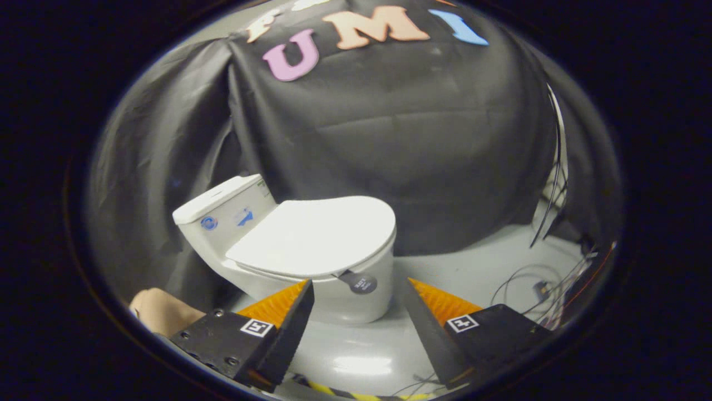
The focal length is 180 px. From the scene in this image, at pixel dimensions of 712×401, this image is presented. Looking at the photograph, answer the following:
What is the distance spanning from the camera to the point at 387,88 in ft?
1.30

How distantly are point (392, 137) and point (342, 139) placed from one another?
0.15 m

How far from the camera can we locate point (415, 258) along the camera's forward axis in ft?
1.95

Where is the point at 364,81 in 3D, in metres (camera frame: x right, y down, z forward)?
(0.010, -0.412, 0.397)

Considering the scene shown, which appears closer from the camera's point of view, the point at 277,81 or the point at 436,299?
the point at 436,299

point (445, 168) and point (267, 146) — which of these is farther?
point (267, 146)

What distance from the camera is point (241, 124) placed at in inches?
19.62

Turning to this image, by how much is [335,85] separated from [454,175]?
1.556 feet

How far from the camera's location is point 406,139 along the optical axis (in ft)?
1.51

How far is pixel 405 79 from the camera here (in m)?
0.37

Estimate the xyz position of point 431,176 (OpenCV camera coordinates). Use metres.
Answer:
(0.205, -0.095, 0.492)

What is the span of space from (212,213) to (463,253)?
2.460ft

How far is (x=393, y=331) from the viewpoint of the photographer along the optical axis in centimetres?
33.0

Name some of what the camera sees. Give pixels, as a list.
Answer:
- closed toilet lid (317, 234)

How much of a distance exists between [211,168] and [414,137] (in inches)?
26.22

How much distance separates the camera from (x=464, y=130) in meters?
0.40

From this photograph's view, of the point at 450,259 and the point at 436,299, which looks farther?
the point at 450,259

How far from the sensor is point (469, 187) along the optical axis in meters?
0.48
